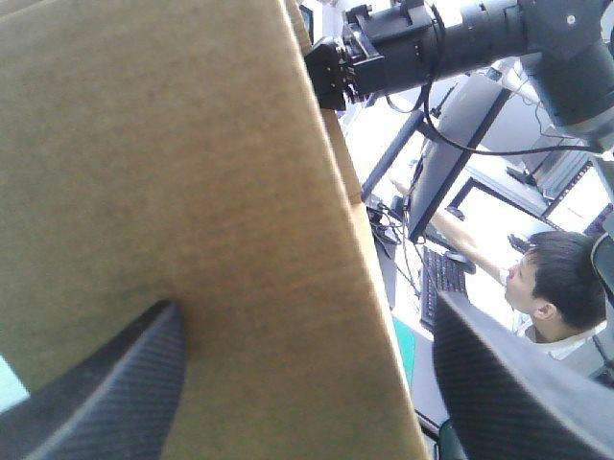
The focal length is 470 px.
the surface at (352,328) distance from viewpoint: 11.7 cm
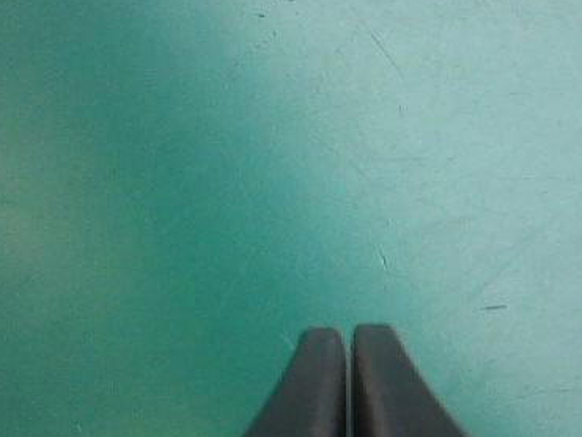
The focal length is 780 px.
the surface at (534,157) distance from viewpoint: 33.7 cm
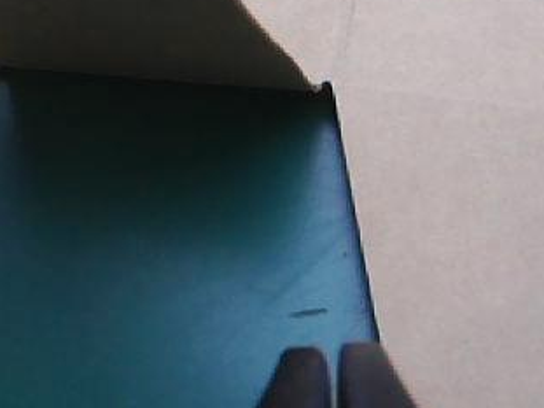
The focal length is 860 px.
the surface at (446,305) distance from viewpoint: 22.6 cm
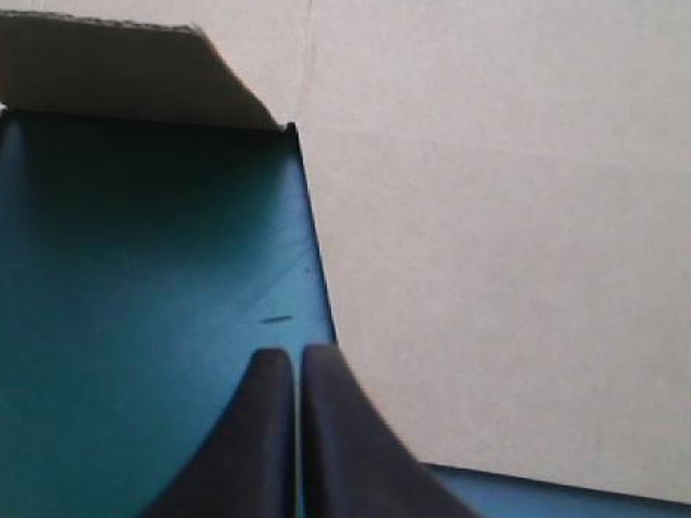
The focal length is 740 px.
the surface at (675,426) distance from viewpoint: 22.5 cm
